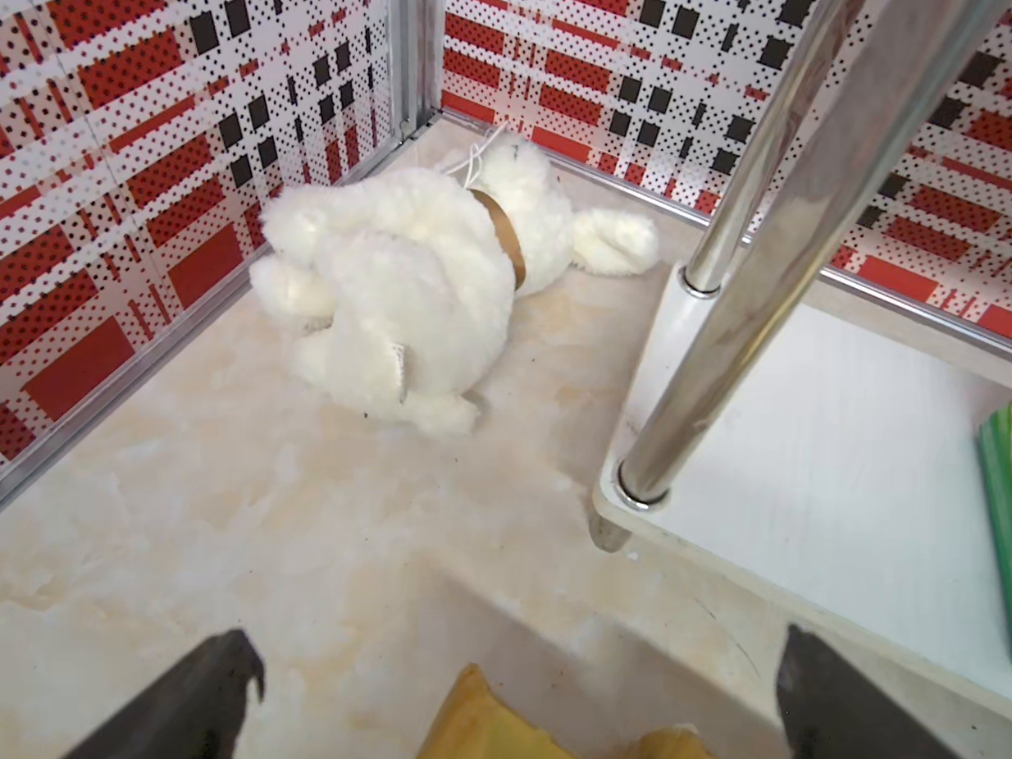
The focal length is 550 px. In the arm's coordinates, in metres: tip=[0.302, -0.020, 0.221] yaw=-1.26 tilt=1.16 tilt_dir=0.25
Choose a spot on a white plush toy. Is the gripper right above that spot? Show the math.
White plush toy: at (402, 264)
Where the gripper would land: (446, 755)
Offset right in the picture ≈ -0.040 m
Offset up in the picture ≈ 0.198 m
Picture right, in the arm's axes = (cos(yaw), sin(yaw)) = (cos(-1.26), sin(-1.26)) = (0.306, -0.952)
Picture up, in the arm's axes = (-sin(yaw), cos(yaw)) = (0.952, 0.306)
Move = offset right · picture right + offset up · picture up = -0.040 · (0.306, -0.952) + 0.198 · (0.952, 0.306) = (0.176, 0.099) m
Goal = tip + move = (0.302, -0.020) + (0.176, 0.099) = (0.478, 0.079) m
Length of the move = √(0.176² + 0.099²) = 0.202 m
Lined up (within 0.02 m)? 0.202 ≥ 0.02, so no
